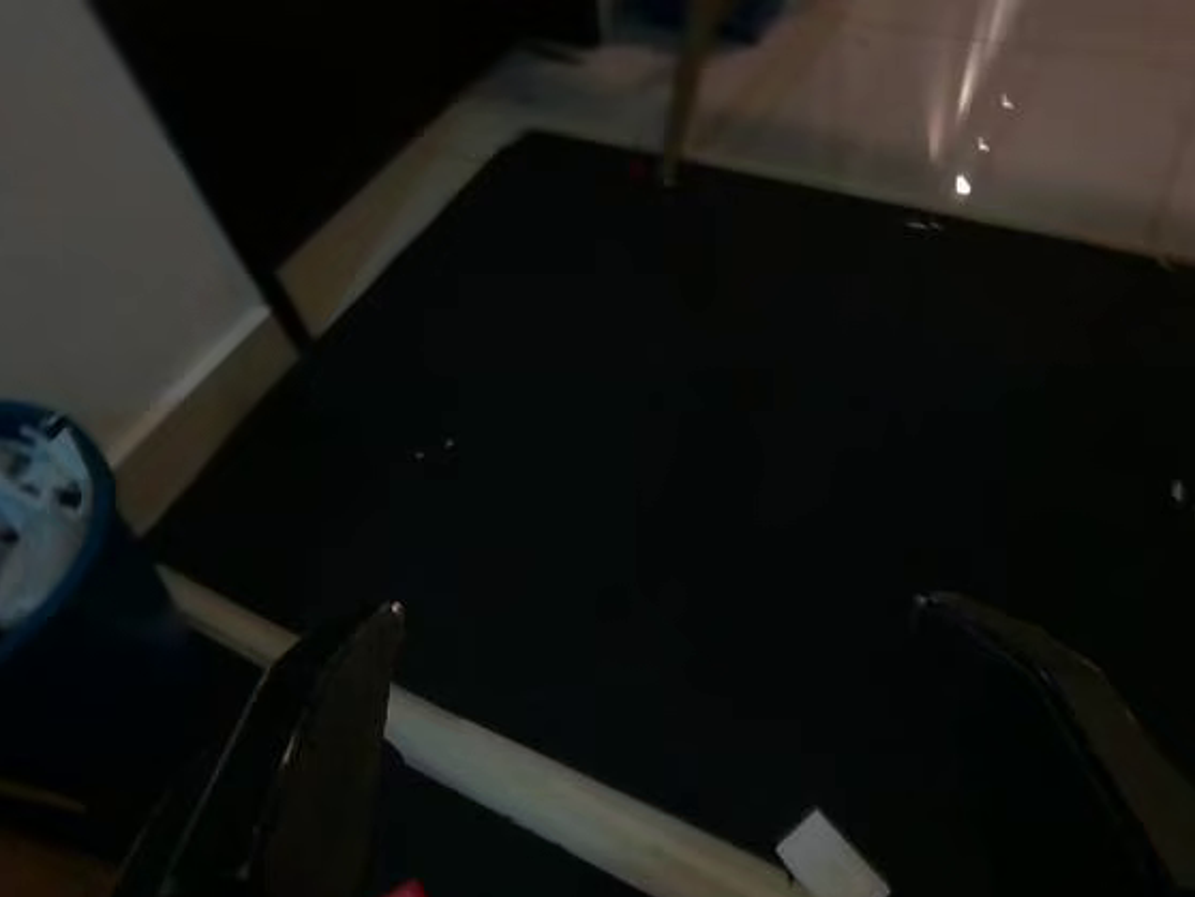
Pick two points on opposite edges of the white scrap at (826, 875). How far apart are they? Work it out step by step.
Actual size ≈ 5.5 cm
Edges: (808, 892), (856, 849)
Size in pixels = sqrt((856 - 808)^2 + (892 - 849)^2) = 64 px
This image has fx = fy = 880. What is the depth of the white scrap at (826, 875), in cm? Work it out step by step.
Distance = focal length * actual size / size in pixels = 880 * 5.5 / 64 = 75.6 cm
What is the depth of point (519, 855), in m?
0.795
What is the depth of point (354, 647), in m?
0.098
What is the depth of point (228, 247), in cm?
106.1
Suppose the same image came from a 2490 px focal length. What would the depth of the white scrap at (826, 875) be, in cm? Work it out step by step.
Distance = focal length * actual size / size in pixels = 2490 * 5.5 / 64 = 214.0 cm
